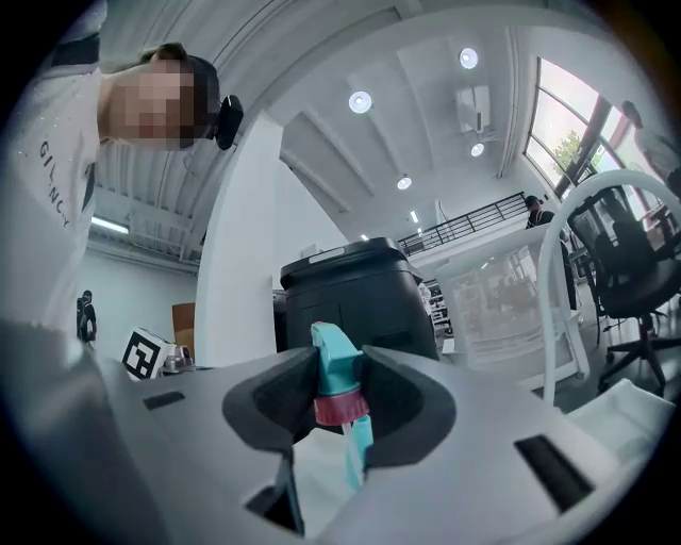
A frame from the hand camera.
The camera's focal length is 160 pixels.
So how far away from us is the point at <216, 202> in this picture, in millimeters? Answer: 584 millimeters
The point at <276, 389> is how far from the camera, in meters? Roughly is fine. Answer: 0.06 meters
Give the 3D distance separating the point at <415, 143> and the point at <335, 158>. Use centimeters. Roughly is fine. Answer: 249 centimeters
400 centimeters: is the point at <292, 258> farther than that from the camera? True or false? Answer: false
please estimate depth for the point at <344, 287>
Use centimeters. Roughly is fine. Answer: 54 centimeters
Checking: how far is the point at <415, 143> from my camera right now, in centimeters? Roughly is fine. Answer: 384 centimeters
